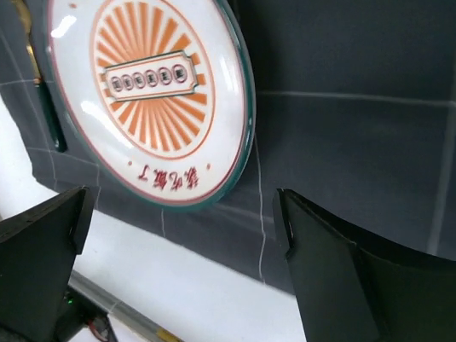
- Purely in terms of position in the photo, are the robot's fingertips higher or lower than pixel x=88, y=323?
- Higher
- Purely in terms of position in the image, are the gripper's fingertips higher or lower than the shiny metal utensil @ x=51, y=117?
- Lower
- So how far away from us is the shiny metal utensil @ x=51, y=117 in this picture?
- 36.5 cm
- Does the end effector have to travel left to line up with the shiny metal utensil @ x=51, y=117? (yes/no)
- Yes
